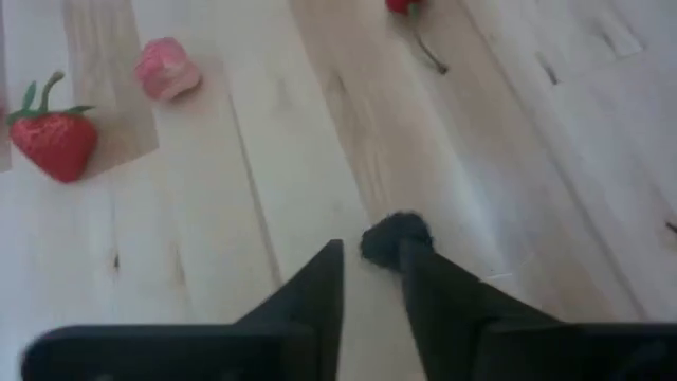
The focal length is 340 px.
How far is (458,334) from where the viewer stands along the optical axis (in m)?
0.065

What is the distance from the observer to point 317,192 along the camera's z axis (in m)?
0.153

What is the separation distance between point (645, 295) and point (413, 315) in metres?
0.094

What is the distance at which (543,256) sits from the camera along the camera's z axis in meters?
0.130

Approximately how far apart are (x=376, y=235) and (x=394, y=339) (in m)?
0.041

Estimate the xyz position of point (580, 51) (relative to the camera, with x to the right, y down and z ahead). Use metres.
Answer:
(0.103, -0.060, 0.146)

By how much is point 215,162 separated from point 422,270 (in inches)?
4.75

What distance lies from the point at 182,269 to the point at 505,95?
0.533ft

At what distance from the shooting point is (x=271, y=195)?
15.7cm

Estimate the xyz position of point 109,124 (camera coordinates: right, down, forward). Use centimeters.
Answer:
(-12.4, -3.6, 18.5)

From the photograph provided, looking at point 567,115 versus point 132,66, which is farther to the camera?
point 132,66

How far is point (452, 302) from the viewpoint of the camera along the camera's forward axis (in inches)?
2.64

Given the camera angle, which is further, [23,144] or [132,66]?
[132,66]

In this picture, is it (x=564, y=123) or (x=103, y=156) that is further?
(x=103, y=156)

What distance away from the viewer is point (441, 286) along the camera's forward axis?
0.073 m

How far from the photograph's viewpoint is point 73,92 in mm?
195

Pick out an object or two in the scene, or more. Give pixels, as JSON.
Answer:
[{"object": "dark berry", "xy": [394, 238]}]

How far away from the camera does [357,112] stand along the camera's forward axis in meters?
0.159
